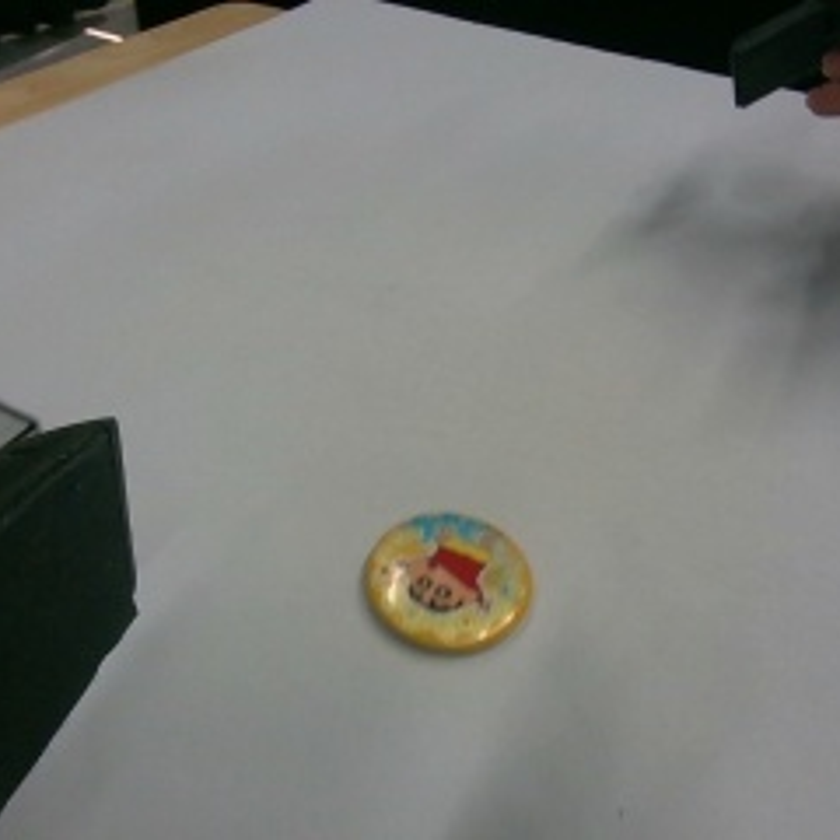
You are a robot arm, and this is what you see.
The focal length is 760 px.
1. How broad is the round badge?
Approximately 1.7 in
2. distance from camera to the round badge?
Approximately 7.9 in
